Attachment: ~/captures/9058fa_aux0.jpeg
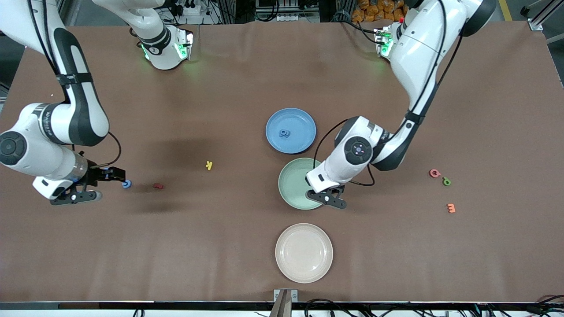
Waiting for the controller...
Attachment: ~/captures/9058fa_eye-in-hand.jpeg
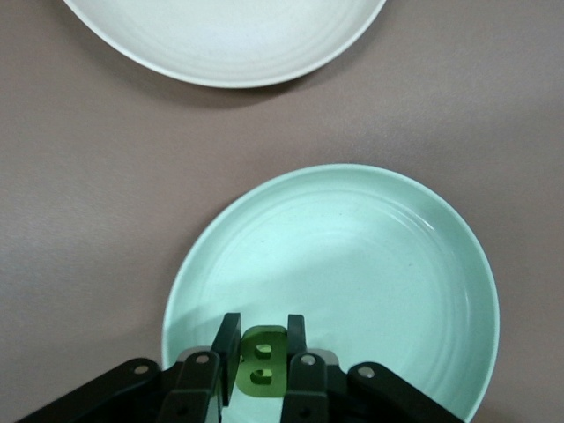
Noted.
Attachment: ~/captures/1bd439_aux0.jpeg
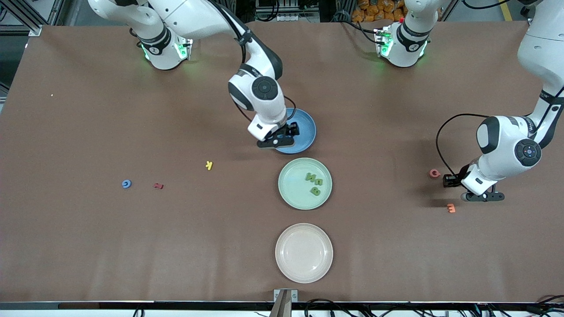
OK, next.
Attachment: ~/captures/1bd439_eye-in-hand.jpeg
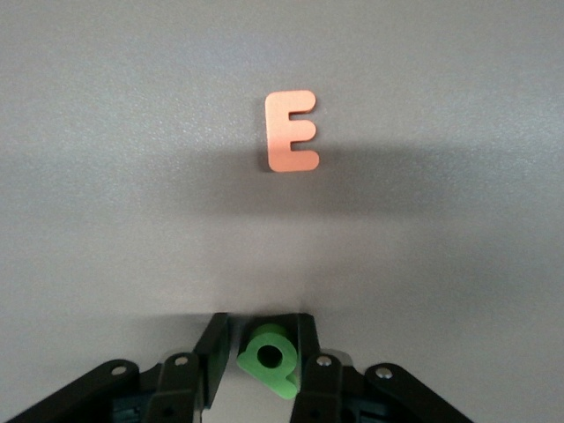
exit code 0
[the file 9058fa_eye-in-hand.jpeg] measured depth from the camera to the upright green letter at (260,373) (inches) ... 6.0
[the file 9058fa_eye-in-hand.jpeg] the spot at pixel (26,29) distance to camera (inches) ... 7.3
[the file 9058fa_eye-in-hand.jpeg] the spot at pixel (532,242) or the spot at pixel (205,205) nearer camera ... spot at pixel (205,205)
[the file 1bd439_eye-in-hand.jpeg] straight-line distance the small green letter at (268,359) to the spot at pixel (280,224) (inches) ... 2.4
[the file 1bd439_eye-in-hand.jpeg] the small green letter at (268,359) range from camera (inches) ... 6.0
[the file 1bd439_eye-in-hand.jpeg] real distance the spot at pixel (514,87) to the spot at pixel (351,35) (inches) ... 2.8
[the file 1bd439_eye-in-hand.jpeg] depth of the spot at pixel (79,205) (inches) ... 5.8
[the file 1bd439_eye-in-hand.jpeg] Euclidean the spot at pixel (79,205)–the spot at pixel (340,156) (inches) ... 4.5
